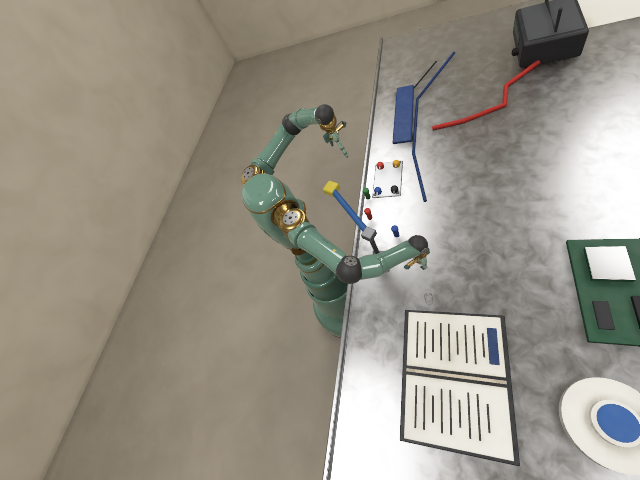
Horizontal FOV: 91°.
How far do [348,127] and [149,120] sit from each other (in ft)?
6.883

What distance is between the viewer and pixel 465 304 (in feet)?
3.831

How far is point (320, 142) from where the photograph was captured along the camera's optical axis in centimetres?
314.5

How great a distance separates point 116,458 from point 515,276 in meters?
2.839

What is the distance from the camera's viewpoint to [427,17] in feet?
11.596

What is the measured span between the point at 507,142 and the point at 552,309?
78.0 centimetres

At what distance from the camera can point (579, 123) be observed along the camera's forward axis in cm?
135.9

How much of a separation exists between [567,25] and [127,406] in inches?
143.35

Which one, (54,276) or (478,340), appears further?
(54,276)

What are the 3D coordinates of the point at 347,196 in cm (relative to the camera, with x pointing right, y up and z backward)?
(23.5, 37.2, -268.9)

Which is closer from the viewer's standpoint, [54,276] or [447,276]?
[447,276]

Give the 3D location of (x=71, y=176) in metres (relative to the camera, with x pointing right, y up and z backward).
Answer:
(-2.070, 0.529, -2.620)

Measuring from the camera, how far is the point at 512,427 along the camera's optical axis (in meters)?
0.948

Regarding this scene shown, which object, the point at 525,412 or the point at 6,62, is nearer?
the point at 525,412

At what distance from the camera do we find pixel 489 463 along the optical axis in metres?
0.933

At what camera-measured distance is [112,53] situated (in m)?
2.969

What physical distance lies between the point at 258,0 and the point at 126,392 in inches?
175.96

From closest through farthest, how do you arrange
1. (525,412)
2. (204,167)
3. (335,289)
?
(525,412) → (335,289) → (204,167)

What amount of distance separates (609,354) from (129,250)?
3.478 metres

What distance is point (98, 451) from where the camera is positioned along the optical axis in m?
2.341

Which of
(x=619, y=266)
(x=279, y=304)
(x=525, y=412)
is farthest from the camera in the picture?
(x=279, y=304)

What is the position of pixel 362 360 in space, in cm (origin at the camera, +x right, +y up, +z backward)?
(16.2, -45.9, -119.9)

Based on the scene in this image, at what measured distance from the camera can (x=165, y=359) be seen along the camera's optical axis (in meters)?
2.531
